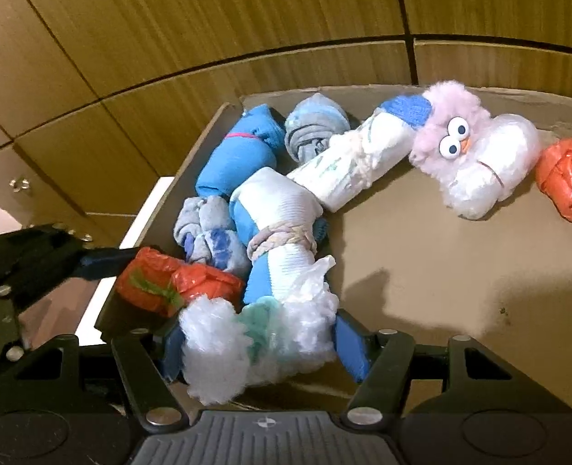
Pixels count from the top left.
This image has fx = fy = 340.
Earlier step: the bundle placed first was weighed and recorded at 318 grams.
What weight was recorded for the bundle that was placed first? 318 grams
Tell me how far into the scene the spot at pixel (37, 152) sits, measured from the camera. around 432 mm
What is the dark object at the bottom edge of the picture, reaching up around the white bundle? A black robotic gripper
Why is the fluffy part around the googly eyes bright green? The fluffy part around the googly eyes is pink, not bright green.
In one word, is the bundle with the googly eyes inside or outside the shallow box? Inside
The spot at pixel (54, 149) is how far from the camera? around 411 mm
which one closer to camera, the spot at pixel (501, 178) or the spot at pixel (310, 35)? the spot at pixel (501, 178)
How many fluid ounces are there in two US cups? There are 16 US fluid ounces in two US cups.
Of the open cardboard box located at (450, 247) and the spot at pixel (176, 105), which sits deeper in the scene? the spot at pixel (176, 105)
